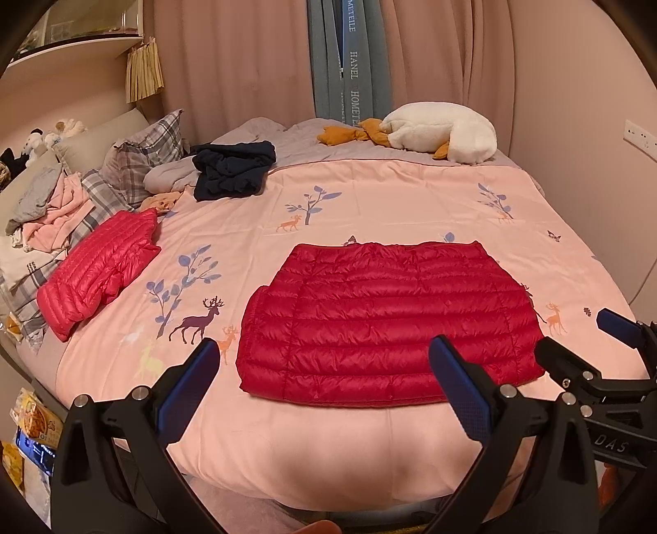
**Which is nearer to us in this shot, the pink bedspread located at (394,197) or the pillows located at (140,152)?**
The pink bedspread.

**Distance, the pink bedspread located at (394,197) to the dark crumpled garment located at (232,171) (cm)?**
Approx. 53.1cm.

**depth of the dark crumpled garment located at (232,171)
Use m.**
Approx. 0.763m.

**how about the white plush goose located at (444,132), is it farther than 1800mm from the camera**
No.

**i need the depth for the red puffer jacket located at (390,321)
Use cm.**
Approx. 29.6cm.

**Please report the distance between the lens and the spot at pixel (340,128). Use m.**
Approx. 1.043m.

